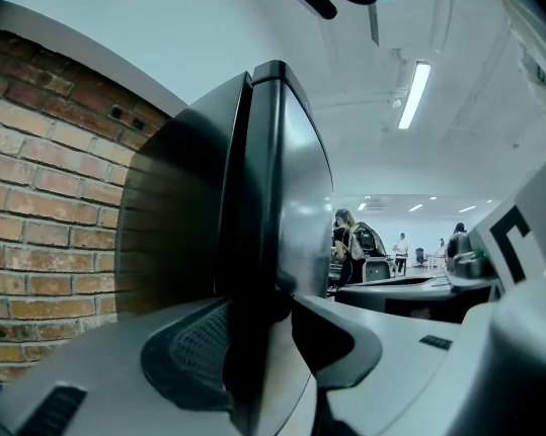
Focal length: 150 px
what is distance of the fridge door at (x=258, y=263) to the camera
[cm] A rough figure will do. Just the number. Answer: 9
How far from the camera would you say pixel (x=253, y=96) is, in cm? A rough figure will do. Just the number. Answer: 10
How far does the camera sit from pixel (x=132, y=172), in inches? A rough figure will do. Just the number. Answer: 8
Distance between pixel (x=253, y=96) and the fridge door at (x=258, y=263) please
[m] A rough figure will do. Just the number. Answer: 0.13
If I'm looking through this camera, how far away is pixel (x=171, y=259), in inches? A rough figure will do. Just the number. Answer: 4
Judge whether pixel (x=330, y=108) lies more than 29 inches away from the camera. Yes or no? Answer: yes
